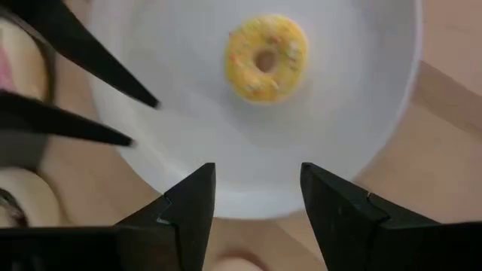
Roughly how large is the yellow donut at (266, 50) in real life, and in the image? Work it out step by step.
Actual size ≈ 4.7 cm
Opposite edges: (266, 15), (266, 103)
Apparent size = 103 − 15 = 88 px
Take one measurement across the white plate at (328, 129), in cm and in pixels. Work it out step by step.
Actual size ≈ 18.7 cm
Opposite edges: (98, 109), (404, 109)
Apparent size = 404 − 98 = 306 px
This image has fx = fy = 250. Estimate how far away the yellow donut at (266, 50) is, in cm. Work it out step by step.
Distance = focal length × actual size / apparent size = 250 × 4.7 / 88 = 13.4 cm
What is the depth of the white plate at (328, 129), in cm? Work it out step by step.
Distance = focal length × actual size / apparent size = 250 × 18.7 / 306 = 15.3 cm
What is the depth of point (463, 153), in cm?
13.3
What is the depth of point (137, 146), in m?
0.177
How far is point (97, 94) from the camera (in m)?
0.170
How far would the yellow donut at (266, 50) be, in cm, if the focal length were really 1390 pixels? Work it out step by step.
Distance = focal length × actual size / apparent size = 1390 × 4.7 / 88 = 74.2 cm
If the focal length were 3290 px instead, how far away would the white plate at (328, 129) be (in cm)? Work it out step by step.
Distance = focal length × actual size / apparent size = 3290 × 18.7 / 306 = 201.1 cm
